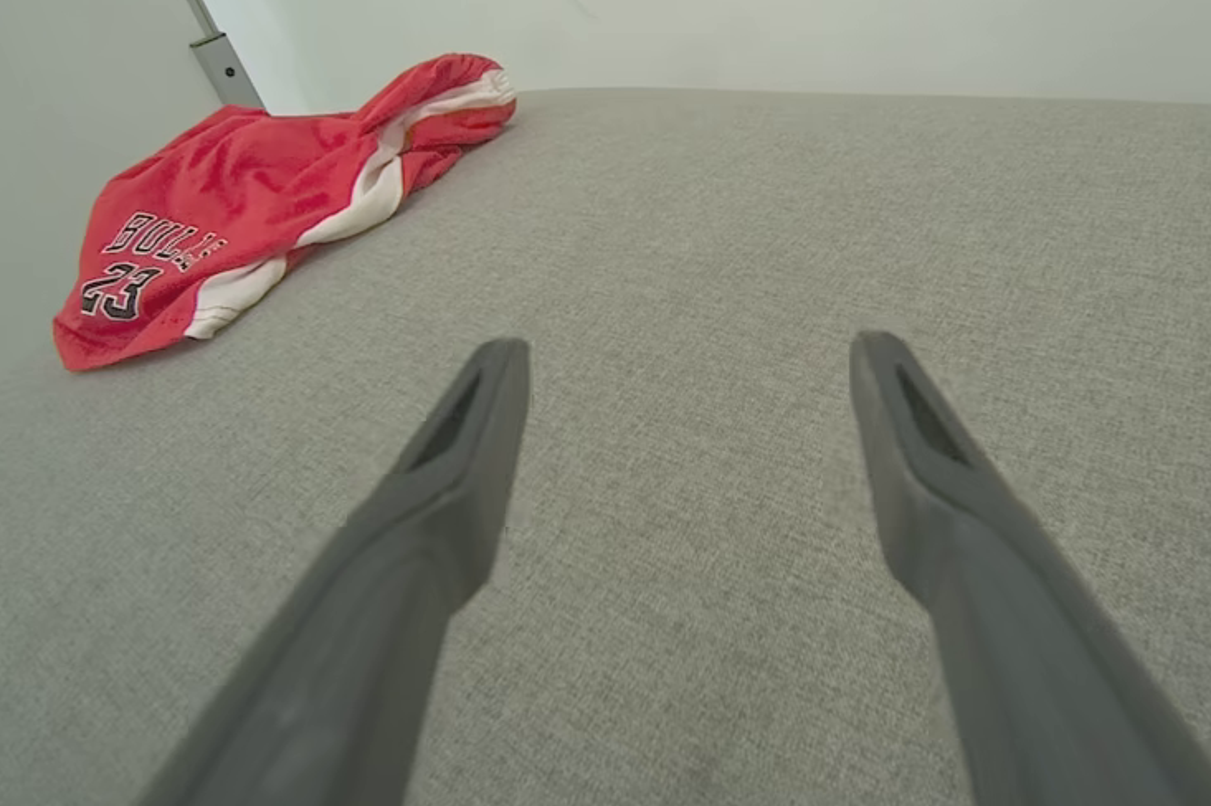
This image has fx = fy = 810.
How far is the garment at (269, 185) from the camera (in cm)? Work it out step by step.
True span ~ 25.3 cm
Endpoints: (53, 330), (467, 54)
Span in the image = sqrt((467 - 53)**2 + (330 - 54)**2) = 498 px
Depth = focal length * true span / span in the image = 810 * 25.3 / 498 = 41.2 cm
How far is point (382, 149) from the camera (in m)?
0.427
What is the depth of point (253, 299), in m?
0.362
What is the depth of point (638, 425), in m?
0.233
